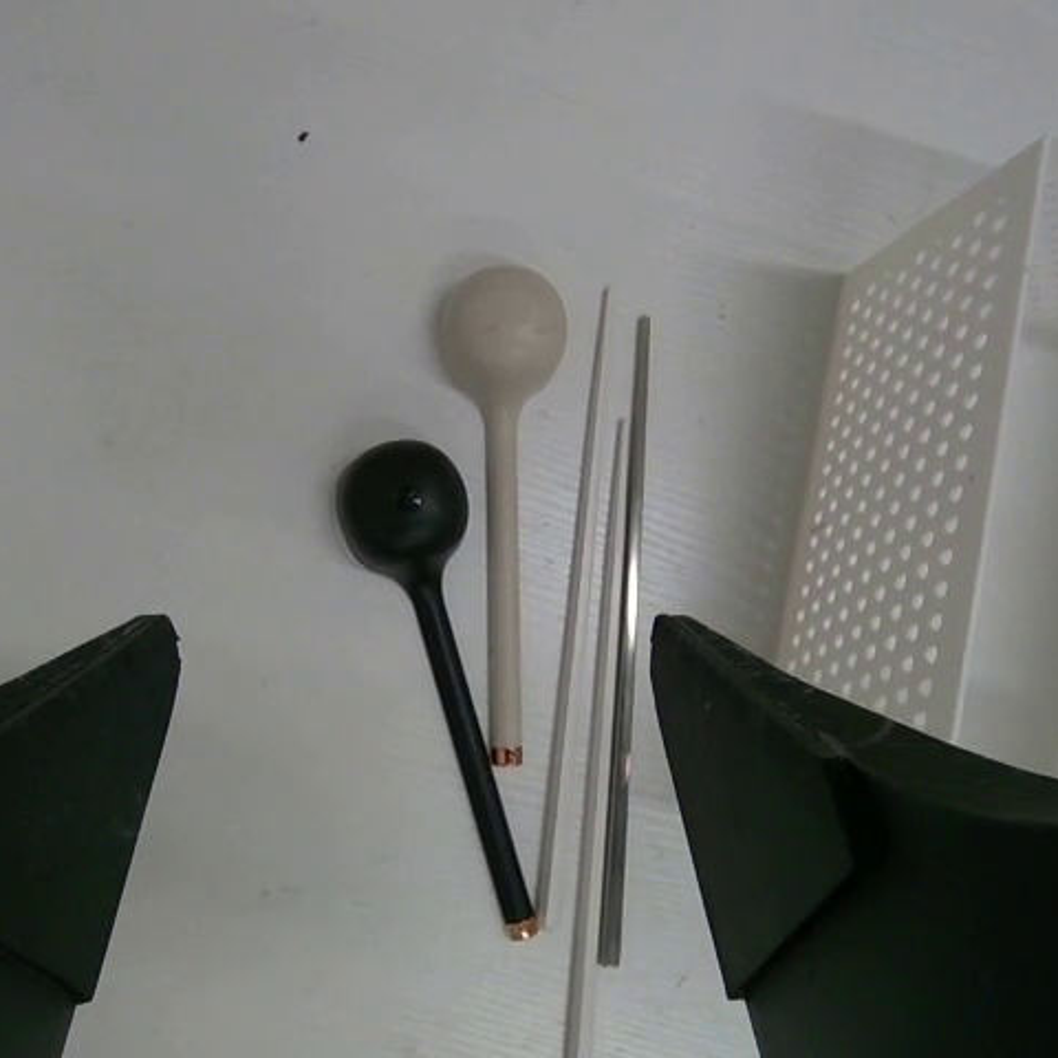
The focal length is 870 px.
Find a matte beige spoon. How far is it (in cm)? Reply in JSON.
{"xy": [505, 318], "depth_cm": 29.5}
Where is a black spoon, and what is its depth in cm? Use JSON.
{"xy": [402, 497], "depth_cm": 28.6}
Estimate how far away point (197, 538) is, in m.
0.300
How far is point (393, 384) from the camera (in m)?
0.313
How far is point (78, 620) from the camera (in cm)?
29.3
